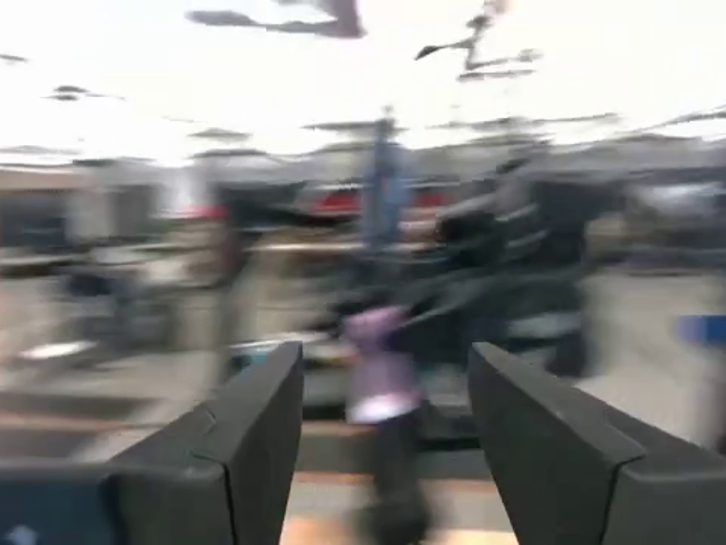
Input: What's the camera depth reading for the point at [622, 351]? Use cm. Leave out the unit.
Output: 391
Input: Find the depth of the point at [43, 286]. Use cm. Leave out the unit.
Output: 384
Input: 6 cm: is the point at [265, 397] farther than that from the camera? Reply YES or NO.
Output: YES
Input: The point at [679, 43] closer than 200 cm to the lens? Reply YES or NO.
Output: NO
Input: Say whether the point at [115, 167] sits closer to the lens than the point at [398, 34] does. Reply YES or NO.
Output: NO
